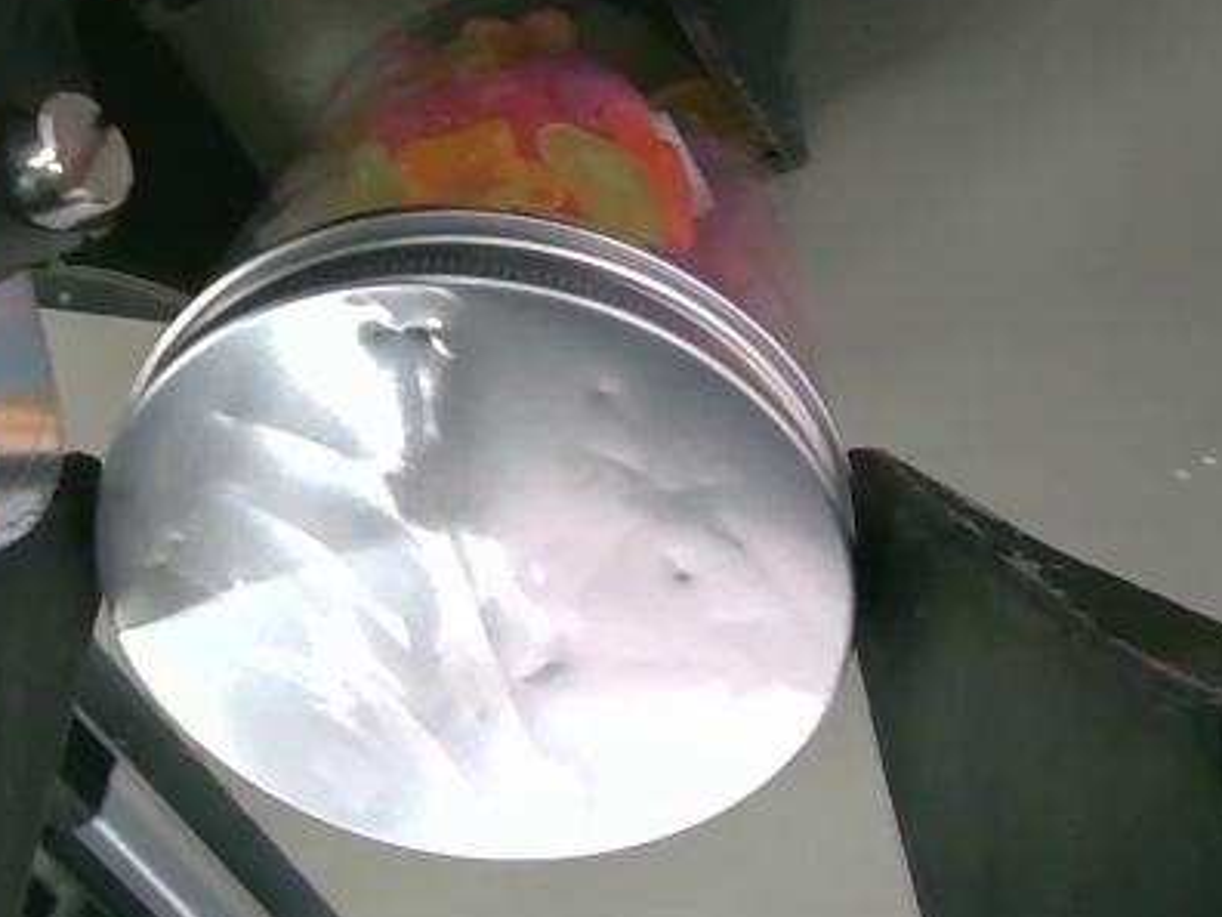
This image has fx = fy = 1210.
Q1. What's the actual width across the metal lid at 476,557?
A1. around 7.9 cm

Q2. The metal lid at 476,557 is how far from the camera?
A2. around 12.5 cm

